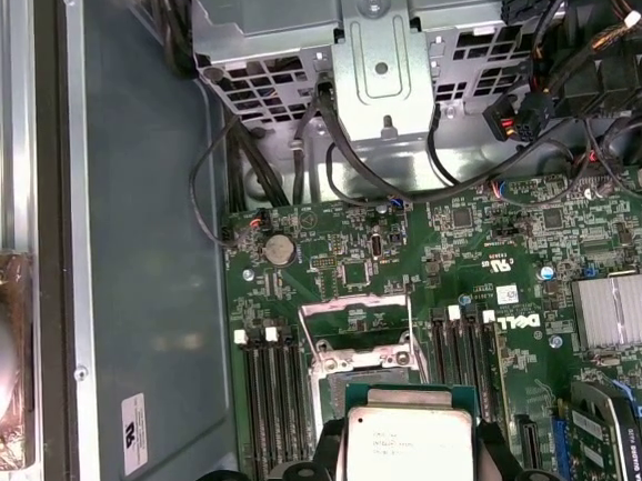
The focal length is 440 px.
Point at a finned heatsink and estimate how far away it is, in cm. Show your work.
Pixel: (617, 310)
Edge pixels: (611, 276), (622, 347)
Apparent span = sqrt((622 - 611)^2 + (347 - 276)^2) = 72 px
Actual span ≈ 4.4 cm
Distance from the camera = focal length * actual span / apparent span = 440 * 4.4 / 72 = 26.9 cm
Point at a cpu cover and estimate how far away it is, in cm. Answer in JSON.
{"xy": [359, 321], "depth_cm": 28.9}
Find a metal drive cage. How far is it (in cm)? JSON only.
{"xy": [377, 49], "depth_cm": 22.1}
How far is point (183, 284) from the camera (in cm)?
24.4
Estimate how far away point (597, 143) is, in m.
0.275
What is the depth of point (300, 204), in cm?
30.0
